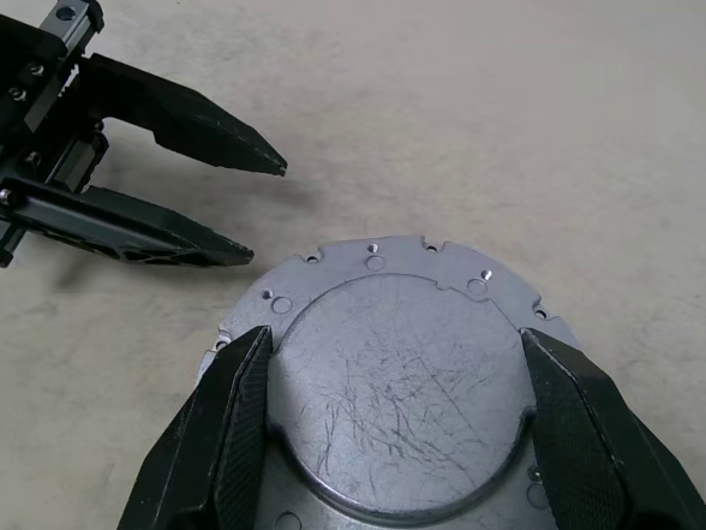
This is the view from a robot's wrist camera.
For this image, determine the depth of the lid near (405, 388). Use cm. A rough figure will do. 10
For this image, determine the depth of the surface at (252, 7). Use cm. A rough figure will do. 25
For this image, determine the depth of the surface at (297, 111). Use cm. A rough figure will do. 20
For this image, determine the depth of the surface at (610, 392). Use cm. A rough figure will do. 8
